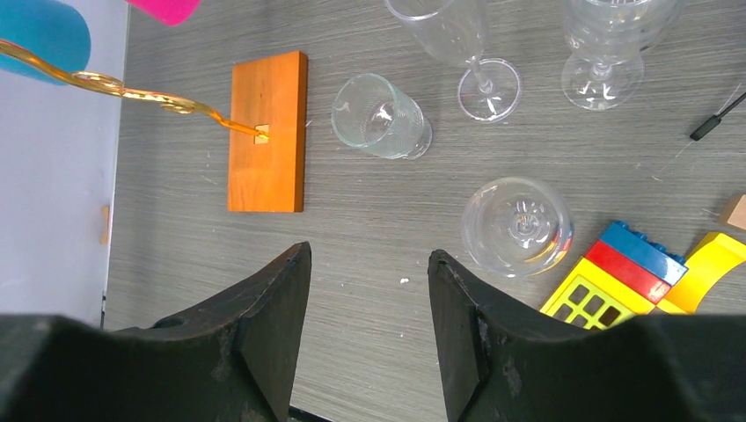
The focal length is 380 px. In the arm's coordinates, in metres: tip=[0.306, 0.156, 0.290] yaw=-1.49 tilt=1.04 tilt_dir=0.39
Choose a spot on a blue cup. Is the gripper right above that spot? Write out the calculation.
Blue cup: pixel (42, 24)
Going straight down, the gripper lands at: (494, 249)
Offset right in the image ≈ -0.355 m
Offset up in the image ≈ 0.205 m
Image right, in the arm's axes = (cos(yaw), sin(yaw)) = (cos(-1.49), sin(-1.49)) = (0.081, -0.997)
Image up, in the arm's axes = (-sin(yaw), cos(yaw)) = (0.997, 0.081)
Move = offset right × image right + offset up × image up = -0.355 × (0.081, -0.997) + 0.205 × (0.997, 0.081) = (0.176, 0.371) m
Target = tip + move = (0.306, 0.156) + (0.176, 0.371) = (0.482, 0.527) m
Length of the move = √(0.176² + 0.371²) = 0.411 m
Lined up (within 0.02 m)? 0.411 ≥ 0.02, so no
